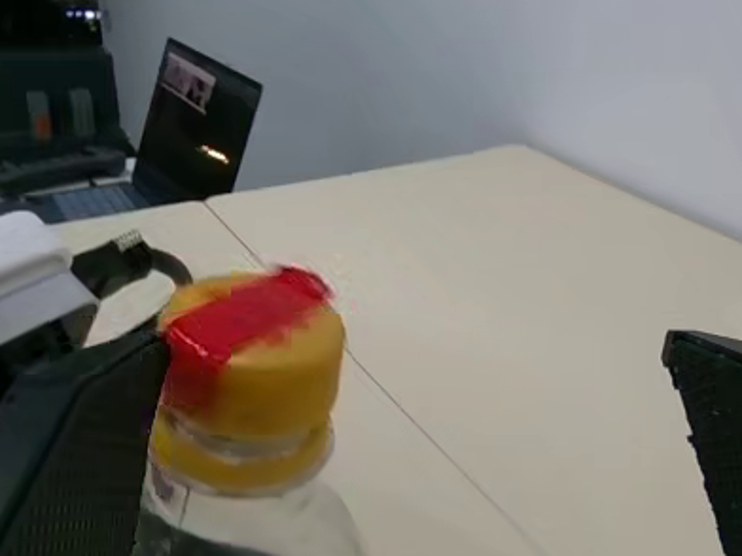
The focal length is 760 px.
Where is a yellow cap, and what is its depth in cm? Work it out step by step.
Position in the image: (273, 392)
Endpoints: (173, 469), (339, 371)
Size in the image = √((339 - 173)² + (469 - 371)²) = 193 px
True size ≈ 2.8 cm
Distance = focal length · true size / size in the image = 760 · 2.8 / 193 = 11.0 cm
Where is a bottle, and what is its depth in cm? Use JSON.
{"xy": [235, 434], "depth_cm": 10.6}
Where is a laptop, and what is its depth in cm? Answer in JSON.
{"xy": [203, 103], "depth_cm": 96.2}
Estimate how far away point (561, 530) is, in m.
0.357
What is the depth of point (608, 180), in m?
0.775
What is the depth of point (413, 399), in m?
0.441
